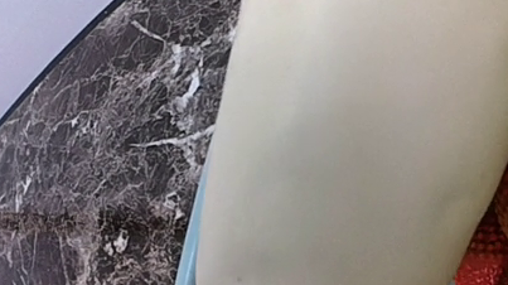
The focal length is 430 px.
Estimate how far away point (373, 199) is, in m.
0.07
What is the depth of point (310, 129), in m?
0.06
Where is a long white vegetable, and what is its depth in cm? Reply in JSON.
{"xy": [396, 14], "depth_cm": 5.7}
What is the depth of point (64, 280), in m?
0.29
